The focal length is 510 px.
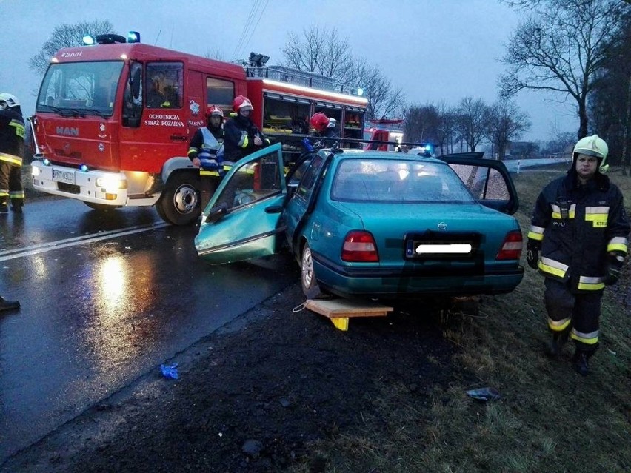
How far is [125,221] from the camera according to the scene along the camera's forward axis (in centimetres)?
862

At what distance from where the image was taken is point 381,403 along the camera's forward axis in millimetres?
3146

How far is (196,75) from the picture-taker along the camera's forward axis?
8.26m

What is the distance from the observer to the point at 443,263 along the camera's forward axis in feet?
12.6

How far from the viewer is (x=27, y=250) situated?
634 cm

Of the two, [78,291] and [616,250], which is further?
[78,291]

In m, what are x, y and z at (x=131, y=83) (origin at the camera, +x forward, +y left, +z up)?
(7.61, 2.75, 2.29)

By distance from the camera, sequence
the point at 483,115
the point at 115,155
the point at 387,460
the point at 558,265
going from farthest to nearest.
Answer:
the point at 483,115 → the point at 115,155 → the point at 558,265 → the point at 387,460

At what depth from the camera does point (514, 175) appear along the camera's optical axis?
2894 centimetres

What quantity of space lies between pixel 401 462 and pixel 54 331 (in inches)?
116

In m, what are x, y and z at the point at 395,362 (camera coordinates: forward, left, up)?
(3.67, -0.58, -0.91)

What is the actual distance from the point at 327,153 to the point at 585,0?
49.2ft

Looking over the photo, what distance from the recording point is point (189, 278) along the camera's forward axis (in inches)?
223

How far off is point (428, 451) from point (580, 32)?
34.7m

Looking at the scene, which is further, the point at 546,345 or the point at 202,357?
the point at 546,345

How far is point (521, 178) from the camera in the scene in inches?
1123

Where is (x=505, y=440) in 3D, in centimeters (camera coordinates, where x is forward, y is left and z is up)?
(290, -108, -116)

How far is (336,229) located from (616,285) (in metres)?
7.06

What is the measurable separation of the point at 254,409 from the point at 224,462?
45 cm

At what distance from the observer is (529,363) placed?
3.99 meters

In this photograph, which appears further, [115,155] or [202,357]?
[115,155]

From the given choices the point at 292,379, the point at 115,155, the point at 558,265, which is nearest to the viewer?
the point at 292,379

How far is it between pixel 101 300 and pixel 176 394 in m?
2.11
